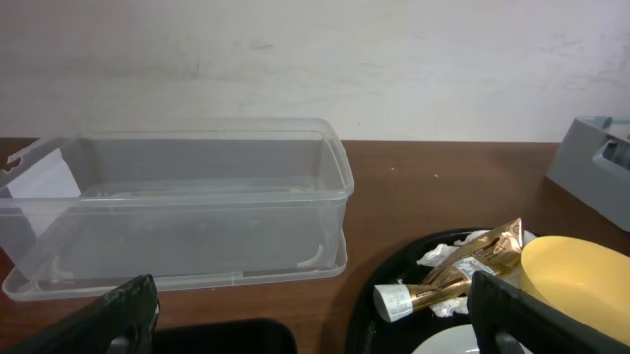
[INFO] fingertips → the gold-brown wrapper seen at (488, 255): 26.6 cm
[INFO] the yellow bowl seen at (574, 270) left-right relation to gripper: Right
[INFO] fingers to the yellow bowl forward along the approach axis: 17.1 cm
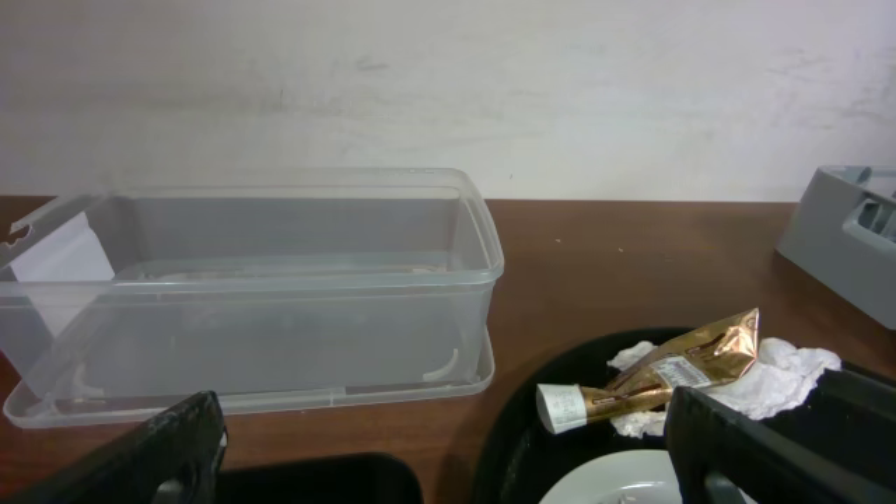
[INFO] fingertips → the gold-brown wrapper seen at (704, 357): 26.9 cm
